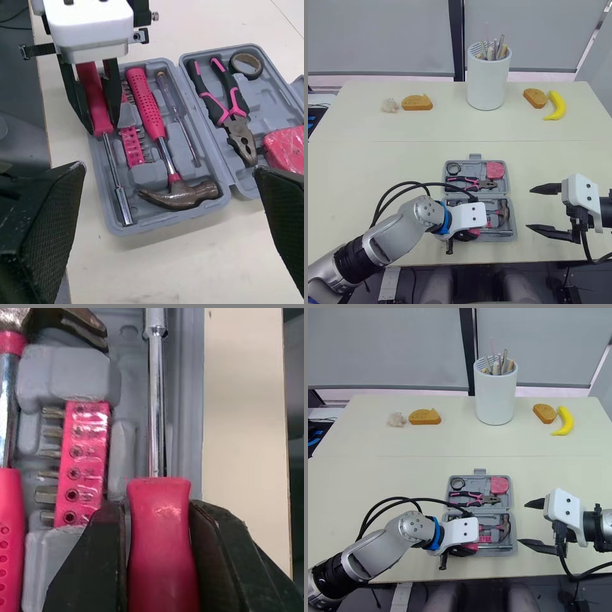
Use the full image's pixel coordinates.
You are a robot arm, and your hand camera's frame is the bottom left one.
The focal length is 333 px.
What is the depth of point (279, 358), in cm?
14.9
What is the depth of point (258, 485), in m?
0.14
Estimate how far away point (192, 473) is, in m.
0.12
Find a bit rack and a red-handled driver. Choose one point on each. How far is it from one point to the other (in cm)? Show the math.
Bit rack: pixel (78, 463), depth ≈ 12.2 cm
Red-handled driver: pixel (159, 572), depth ≈ 8.1 cm
Gap in the image plane ≈ 3.9 cm
Depth gap = 12.2 - 8.1 = 4.1 cm
Distance = sqrt(gap in the image plane^2 + depth gap^2) = sqrt(3.9^2 + 4.1^2) = 5.7 cm
